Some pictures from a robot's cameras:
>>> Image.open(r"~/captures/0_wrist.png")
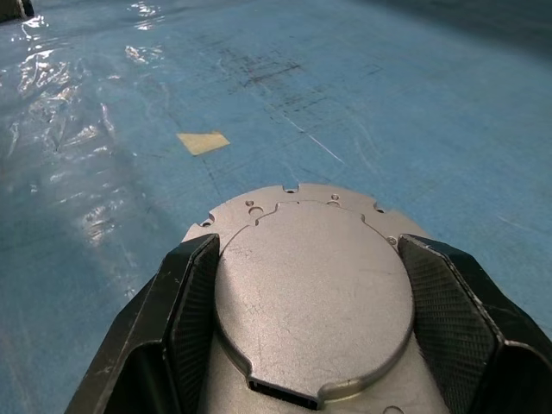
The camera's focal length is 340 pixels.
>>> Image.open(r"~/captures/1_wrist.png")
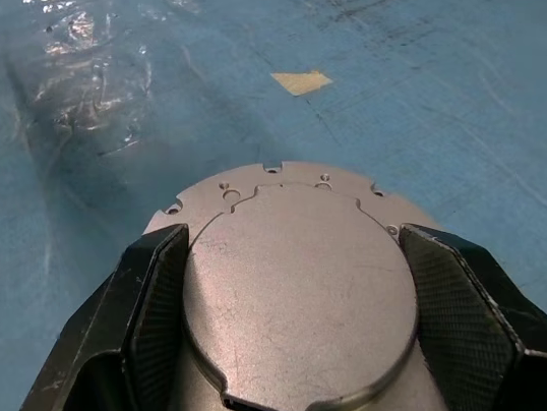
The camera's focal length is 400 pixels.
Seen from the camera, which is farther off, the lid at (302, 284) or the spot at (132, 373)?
the lid at (302, 284)
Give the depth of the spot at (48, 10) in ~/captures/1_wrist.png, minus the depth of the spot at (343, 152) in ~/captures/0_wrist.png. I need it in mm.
117 mm
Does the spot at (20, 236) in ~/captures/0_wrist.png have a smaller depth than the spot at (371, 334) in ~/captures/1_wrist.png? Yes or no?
no
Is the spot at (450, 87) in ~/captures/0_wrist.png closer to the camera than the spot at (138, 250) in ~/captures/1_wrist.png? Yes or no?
no
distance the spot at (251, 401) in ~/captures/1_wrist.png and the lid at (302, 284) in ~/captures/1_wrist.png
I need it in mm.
27 mm
